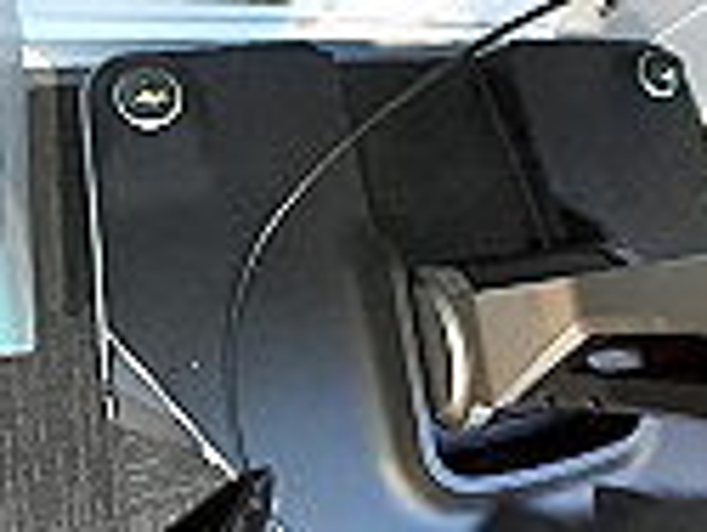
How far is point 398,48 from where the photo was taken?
0.73m

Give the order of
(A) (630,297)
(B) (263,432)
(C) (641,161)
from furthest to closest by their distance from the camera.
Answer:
(C) (641,161), (B) (263,432), (A) (630,297)

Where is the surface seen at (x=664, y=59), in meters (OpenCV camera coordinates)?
(0.343, -0.228, 0.579)

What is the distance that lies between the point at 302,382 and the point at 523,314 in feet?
0.59

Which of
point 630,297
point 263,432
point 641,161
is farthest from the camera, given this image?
point 641,161

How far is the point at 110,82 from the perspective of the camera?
41.3 centimetres

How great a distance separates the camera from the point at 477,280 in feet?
1.21

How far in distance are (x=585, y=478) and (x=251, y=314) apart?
310 millimetres

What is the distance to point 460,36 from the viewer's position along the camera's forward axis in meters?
0.75

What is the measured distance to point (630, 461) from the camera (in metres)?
0.45

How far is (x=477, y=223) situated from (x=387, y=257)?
0.14 m

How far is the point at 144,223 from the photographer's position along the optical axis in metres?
0.39

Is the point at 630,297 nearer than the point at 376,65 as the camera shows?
Yes

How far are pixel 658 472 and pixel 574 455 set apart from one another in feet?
0.35

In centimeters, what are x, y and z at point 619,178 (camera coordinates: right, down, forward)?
(27.3, -9.0, 53.5)

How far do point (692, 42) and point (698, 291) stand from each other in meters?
0.59

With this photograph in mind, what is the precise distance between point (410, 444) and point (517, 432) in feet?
0.43

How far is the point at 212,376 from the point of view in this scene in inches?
14.76

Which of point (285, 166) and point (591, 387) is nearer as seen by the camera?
point (591, 387)

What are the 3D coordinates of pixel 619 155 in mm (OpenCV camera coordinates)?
(277, -115, 544)

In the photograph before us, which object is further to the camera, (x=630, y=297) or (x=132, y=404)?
(x=132, y=404)

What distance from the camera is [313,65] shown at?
476 mm

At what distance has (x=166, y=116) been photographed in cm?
41.3
